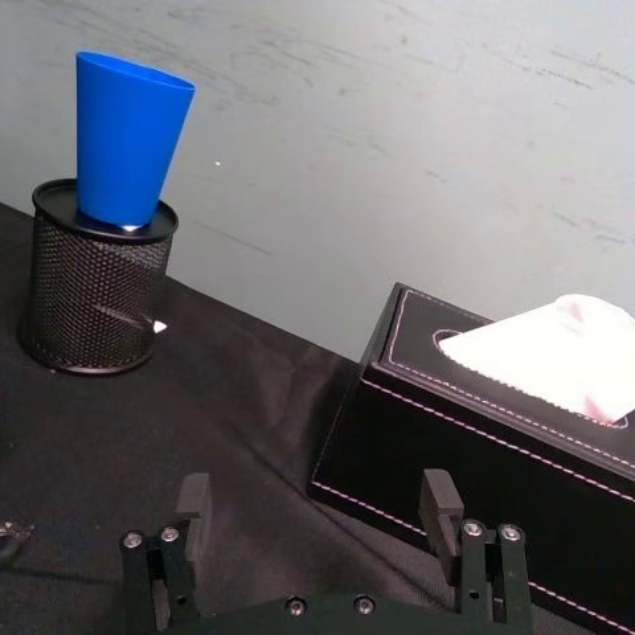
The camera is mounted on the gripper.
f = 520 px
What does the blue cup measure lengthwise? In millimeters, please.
94 millimeters
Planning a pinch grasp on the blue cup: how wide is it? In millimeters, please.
51 millimeters
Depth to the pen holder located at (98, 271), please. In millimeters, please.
291 millimeters
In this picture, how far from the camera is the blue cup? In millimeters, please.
261 millimeters
